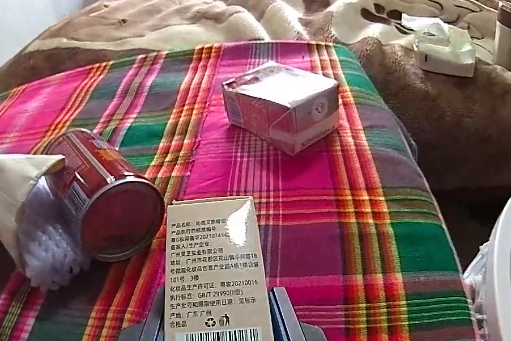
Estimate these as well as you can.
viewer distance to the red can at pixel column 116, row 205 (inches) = 7
